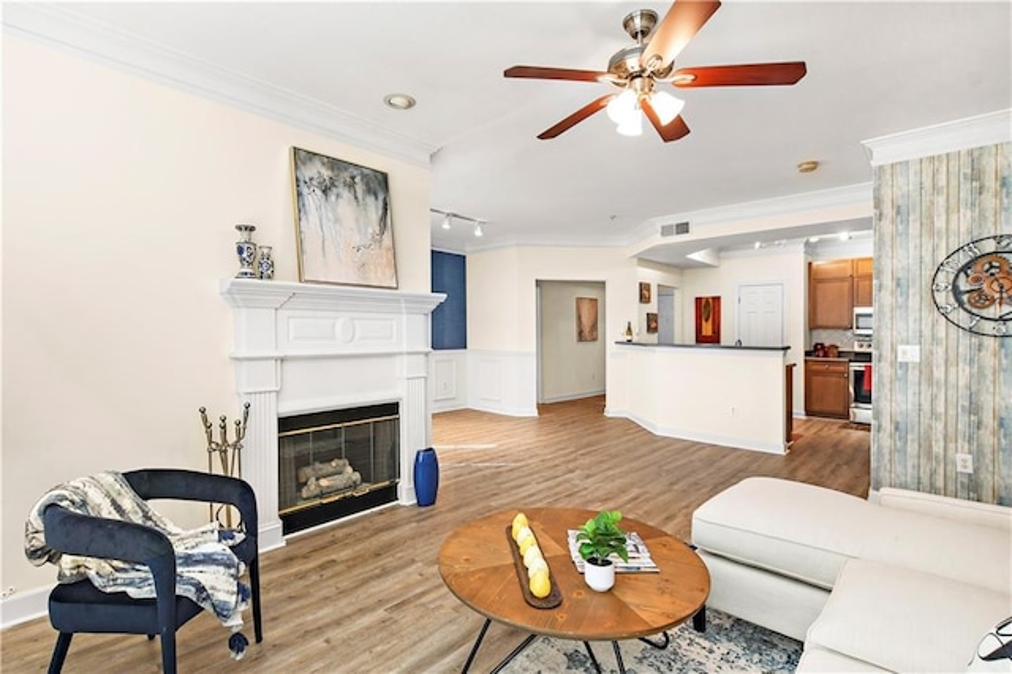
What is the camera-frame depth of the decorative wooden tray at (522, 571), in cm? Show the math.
Edge pixels: (510, 526), (542, 610)
Physical size parallel to the image plane ~ 29.2 cm
Size in the image = sqrt((542 - 510)**2 + (610 - 526)**2) = 90 px
Focal length ~ 490 px
Distance = focal length * physical size / size in the image = 490 * 29.2 / 90 = 159.0 cm
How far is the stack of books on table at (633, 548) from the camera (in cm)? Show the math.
Edge pixels: (569, 552), (650, 551)
Physical size parallel to the image plane ~ 30.6 cm
Size in the image = sqrt((650 - 569)**2 + (552 - 551)**2) = 81 px
Distance = focal length * physical size / size in the image = 490 * 30.6 / 81 = 185.1 cm
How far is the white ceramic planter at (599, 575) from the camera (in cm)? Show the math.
Edge pixels: (583, 577), (615, 577)
Physical size parallel to the image plane ~ 10.6 cm
Size in the image = 615 - 583 = 32 px
Distance = focal length * physical size / size in the image = 490 * 10.6 / 32 = 162.3 cm
